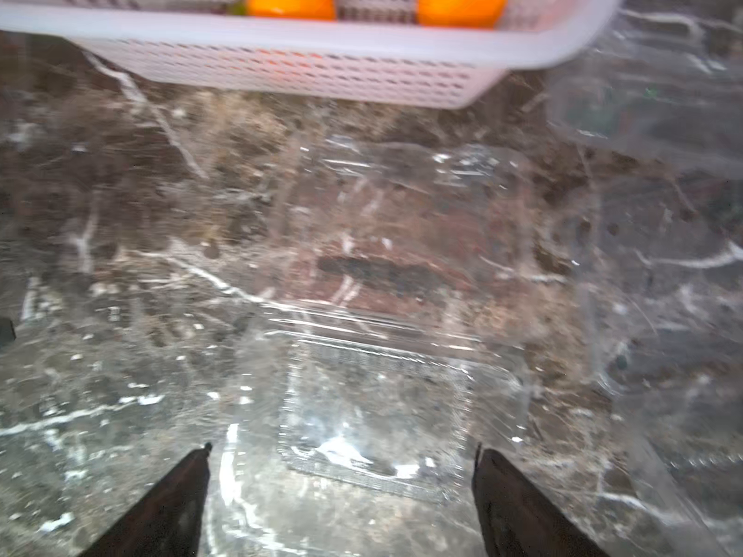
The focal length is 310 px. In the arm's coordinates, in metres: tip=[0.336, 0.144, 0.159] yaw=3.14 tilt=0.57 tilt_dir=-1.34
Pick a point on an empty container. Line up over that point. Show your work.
Empty container: pixel (376, 419)
Spot straight below the gripper: (370, 374)
Error right in the picture ≈ 0.005 m
Error up in the picture ≈ -0.032 m
Picture right, in the arm's axes = (cos(yaw), sin(yaw)) = (cos(3.14), sin(3.14)) = (-1.000, 0.002)
Picture up, in the arm's axes = (-sin(yaw), cos(yaw)) = (-0.002, -1.000)
Move = error right × picture right + error up × picture up = 0.005 × (-1.000, 0.002) + (-0.032) × (-0.002, -1.000) = (-0.005, 0.032) m
New position = tip + move = (0.336, 0.144) + (-0.005, 0.032) = (0.331, 0.176) m
Distance to move = √((-0.005)² + 0.032²) = 0.032 m
Lined up to begin with (within 0.02 m)? 0.032 ≥ 0.02, so no
